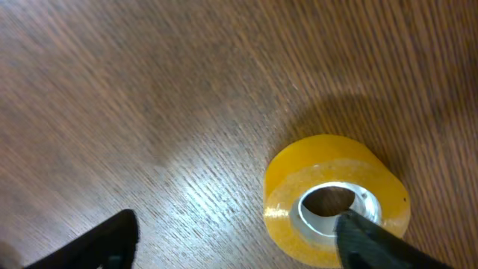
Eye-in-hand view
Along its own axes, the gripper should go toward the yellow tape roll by 3.1 cm right and 2.6 cm up.
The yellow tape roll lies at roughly 8.6 cm from the camera.
